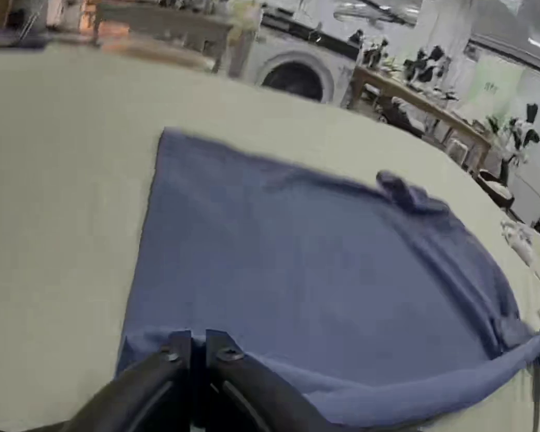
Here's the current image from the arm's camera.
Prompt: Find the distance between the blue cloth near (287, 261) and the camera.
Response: 31.9 cm.

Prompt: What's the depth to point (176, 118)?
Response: It's roughly 49.7 cm from the lens.

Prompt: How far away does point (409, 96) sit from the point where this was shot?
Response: Looks like 166.3 cm.

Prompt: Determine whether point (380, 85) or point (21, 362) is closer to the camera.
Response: It looks like point (21, 362) is nearer.

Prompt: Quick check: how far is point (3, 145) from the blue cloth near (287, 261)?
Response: It's about 38.2 cm.

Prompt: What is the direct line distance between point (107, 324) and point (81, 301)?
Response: ~2.9 cm

